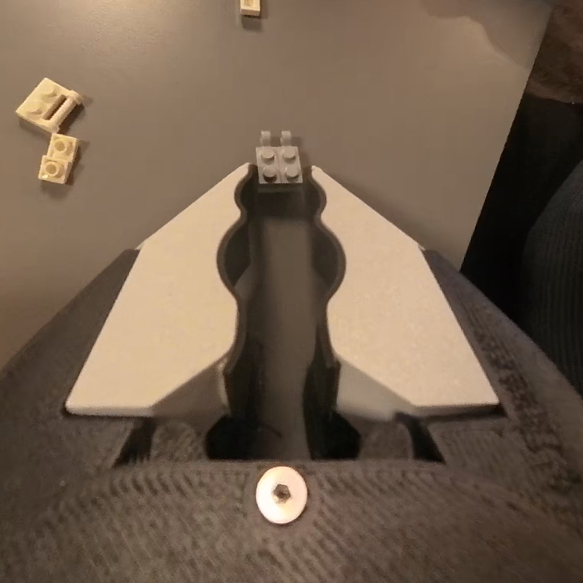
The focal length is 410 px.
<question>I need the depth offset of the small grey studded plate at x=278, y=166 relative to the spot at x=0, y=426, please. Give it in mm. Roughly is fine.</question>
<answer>~74 millimetres</answer>
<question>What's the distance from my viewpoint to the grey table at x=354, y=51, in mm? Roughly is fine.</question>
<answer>~166 millimetres</answer>
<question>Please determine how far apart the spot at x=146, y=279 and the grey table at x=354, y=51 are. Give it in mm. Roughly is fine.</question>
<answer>~142 millimetres</answer>
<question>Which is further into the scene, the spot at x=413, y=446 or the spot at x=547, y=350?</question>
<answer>the spot at x=547, y=350</answer>
